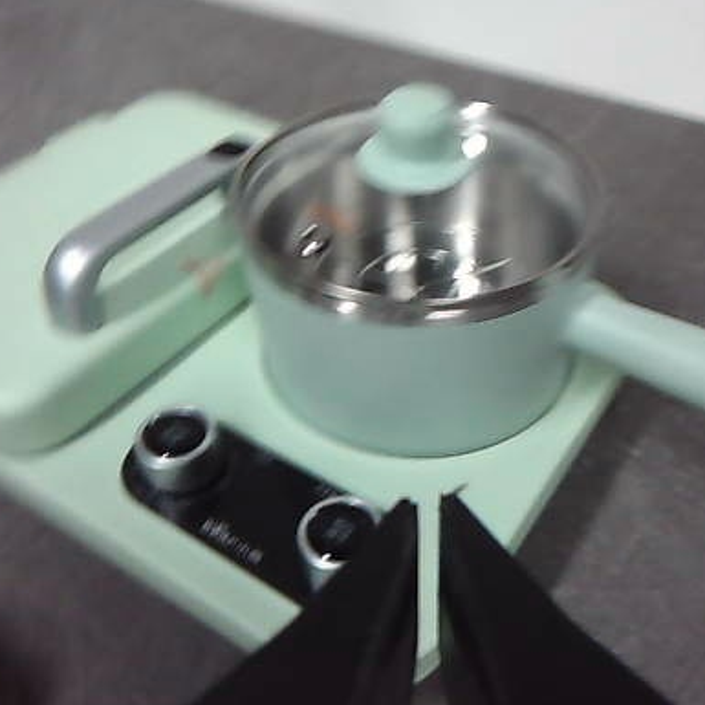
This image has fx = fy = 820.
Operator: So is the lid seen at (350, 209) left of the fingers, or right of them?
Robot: Left.
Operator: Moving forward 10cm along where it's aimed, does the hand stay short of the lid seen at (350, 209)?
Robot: Yes.
